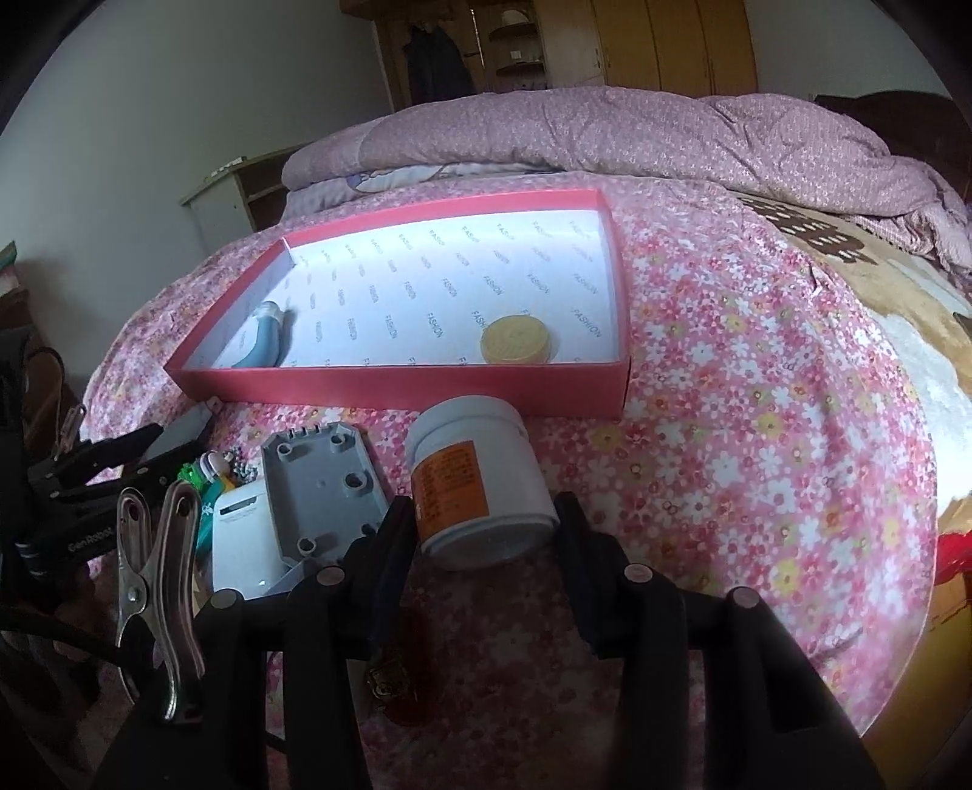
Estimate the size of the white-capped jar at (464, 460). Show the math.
Real size: about 5.4 cm
Opposite edges: (445, 401), (499, 563)
Size in the image = sqrt((499 - 445)^2 + (563 - 401)^2) = 171 px
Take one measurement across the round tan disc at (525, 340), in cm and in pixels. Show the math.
Real size: about 3.2 cm
Opposite edges: (481, 340), (550, 340)
Size in the image = 550 - 481 = 69 px
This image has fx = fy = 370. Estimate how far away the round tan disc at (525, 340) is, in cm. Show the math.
Depth = focal length * real size / size in the image = 370 * 3.2 / 69 = 17.2 cm
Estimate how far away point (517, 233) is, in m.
0.25
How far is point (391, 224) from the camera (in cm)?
26.9
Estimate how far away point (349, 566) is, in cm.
8.0
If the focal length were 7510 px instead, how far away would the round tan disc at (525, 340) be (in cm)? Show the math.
Depth = focal length * real size / size in the image = 7510 * 3.2 / 69 = 348.3 cm
